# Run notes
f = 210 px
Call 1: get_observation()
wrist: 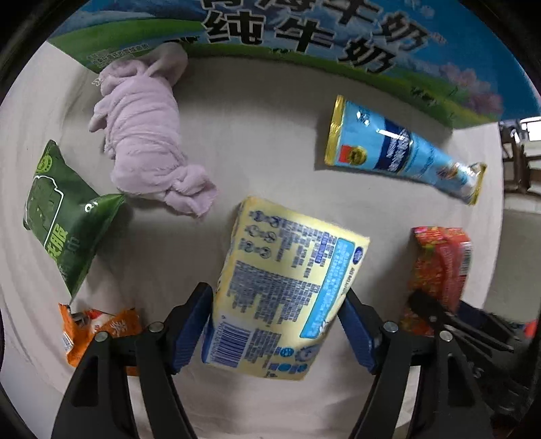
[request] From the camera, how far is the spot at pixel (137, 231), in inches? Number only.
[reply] 6.3
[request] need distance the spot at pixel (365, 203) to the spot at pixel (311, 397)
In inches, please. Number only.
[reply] 10.1
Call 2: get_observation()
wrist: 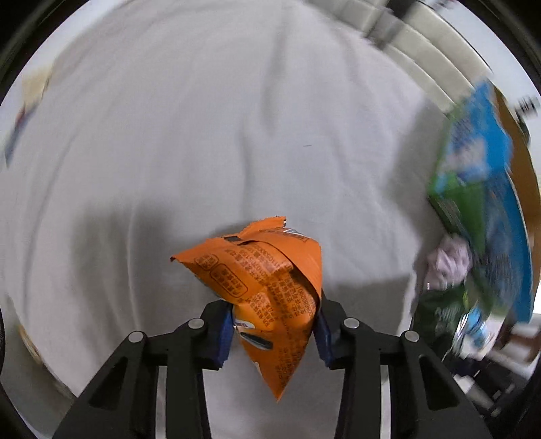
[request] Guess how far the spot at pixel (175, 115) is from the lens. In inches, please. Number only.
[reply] 6.2
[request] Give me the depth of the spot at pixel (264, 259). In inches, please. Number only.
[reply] 3.3
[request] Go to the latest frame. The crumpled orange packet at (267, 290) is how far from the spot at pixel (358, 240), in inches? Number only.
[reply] 4.2
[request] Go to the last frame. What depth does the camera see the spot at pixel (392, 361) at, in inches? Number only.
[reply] 2.4
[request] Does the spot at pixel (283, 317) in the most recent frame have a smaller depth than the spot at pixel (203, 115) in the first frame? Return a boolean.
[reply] true
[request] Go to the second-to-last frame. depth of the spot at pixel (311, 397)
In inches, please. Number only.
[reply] 8.3
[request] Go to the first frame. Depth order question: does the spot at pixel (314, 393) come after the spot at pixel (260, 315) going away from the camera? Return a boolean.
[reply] true
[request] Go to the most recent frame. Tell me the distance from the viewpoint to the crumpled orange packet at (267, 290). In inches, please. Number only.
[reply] 3.3
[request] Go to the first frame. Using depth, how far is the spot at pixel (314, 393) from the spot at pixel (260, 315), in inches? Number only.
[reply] 8.8
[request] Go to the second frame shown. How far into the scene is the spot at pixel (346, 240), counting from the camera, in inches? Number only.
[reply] 6.3
